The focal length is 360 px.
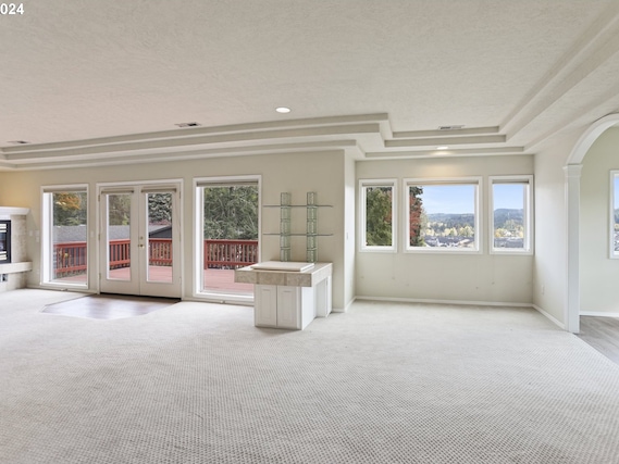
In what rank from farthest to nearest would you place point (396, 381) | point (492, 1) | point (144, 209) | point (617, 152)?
point (144, 209) → point (617, 152) → point (396, 381) → point (492, 1)

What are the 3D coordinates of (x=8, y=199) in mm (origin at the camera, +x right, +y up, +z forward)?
(-6086, 660, 7500)

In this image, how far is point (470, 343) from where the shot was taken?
3.90m

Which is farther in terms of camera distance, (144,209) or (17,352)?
(144,209)

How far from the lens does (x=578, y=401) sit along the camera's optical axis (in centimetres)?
264

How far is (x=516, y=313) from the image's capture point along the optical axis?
5.15 metres

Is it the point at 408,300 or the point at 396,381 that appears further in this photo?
the point at 408,300

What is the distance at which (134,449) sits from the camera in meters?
2.19

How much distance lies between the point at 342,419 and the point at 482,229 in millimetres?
4421

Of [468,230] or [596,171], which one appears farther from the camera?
[468,230]

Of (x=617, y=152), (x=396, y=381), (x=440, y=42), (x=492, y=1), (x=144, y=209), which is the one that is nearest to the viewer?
(x=492, y=1)

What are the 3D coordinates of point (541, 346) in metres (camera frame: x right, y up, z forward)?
(2.51, -1.24, 3.81)

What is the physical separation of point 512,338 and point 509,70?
2.89 metres

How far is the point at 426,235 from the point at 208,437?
4801 millimetres

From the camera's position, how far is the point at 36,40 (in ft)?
8.61

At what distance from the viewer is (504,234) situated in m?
5.75

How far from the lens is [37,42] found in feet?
8.71

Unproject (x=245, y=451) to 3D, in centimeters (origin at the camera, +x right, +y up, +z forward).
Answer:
(-38, -130, 214)

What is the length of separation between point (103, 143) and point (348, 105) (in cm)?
396

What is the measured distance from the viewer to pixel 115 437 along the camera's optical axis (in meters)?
2.30

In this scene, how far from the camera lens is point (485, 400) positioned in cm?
267

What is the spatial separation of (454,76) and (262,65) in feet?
5.48

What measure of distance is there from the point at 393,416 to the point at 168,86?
3422 mm
